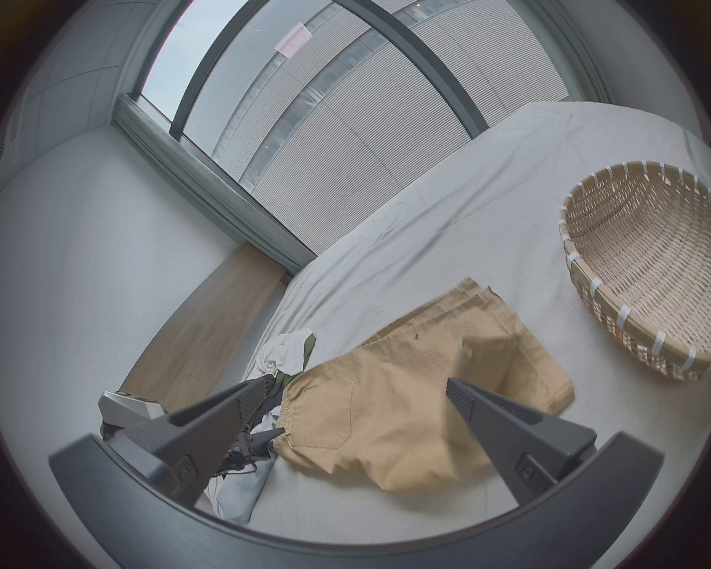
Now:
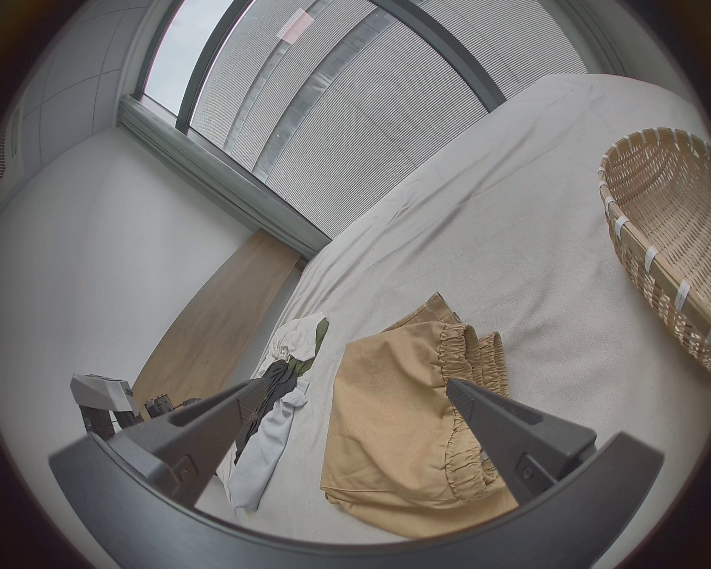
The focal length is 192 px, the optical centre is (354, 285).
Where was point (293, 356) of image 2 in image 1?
[281, 370]
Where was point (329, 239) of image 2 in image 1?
[314, 255]
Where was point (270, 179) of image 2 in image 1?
[256, 190]
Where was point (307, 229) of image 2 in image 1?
[293, 244]
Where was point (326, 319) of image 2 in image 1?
[313, 335]
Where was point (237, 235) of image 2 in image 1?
[223, 246]
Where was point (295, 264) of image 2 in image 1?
[280, 278]
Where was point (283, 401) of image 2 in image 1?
[273, 414]
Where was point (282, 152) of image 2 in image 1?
[272, 167]
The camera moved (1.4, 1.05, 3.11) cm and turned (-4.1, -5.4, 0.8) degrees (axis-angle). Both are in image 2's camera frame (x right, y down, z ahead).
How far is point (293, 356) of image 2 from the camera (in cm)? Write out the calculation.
In image 1: (281, 370)
Lens distortion: too large to triangulate
Depth by eye ≈ 54.2 cm
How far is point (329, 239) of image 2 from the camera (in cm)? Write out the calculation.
In image 1: (314, 255)
Lens distortion: small
With the camera's turn undone = (314, 255) rotated by (4.1, 5.4, -0.8) degrees = (332, 242)
Parallax in x = 332 − 329 = 3 px, too small to triangulate
Depth by eye ≈ 137.9 cm
